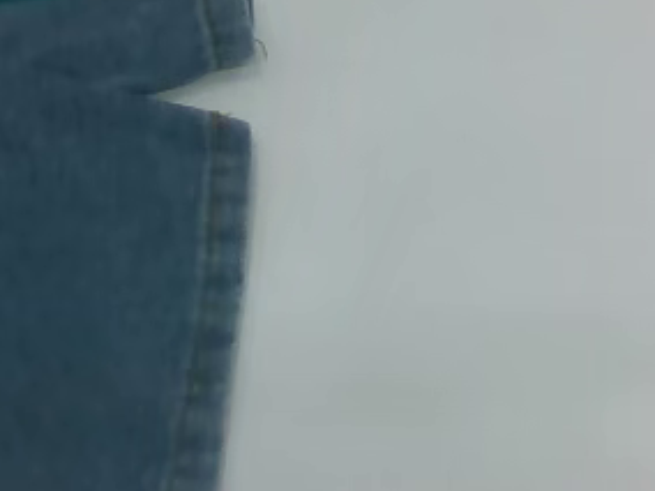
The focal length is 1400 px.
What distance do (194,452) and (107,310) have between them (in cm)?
6.5

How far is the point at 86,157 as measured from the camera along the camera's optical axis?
1.701 ft

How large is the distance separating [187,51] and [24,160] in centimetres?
8.0

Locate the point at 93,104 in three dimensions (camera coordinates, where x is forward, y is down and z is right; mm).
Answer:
(532, -54, -89)

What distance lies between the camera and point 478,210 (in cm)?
50.5

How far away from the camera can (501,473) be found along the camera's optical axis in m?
0.445

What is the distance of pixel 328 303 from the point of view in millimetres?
483

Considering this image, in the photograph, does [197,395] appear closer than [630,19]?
Yes

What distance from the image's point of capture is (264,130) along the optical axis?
0.529 meters

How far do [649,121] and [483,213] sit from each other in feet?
0.247

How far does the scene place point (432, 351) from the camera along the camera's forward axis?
47.1 cm

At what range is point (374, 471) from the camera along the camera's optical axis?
44.6 centimetres

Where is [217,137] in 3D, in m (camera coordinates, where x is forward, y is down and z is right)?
(0.523, -0.040, -0.041)

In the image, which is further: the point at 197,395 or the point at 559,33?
the point at 559,33

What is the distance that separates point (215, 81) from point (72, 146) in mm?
62

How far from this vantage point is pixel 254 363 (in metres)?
0.470

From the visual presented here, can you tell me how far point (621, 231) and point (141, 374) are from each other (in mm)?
175

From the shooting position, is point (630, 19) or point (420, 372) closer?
point (420, 372)

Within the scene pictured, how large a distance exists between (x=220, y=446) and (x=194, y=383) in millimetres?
25

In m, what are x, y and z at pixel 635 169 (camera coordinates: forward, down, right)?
(0.515, -0.027, 0.111)

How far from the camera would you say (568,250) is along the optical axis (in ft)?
1.622
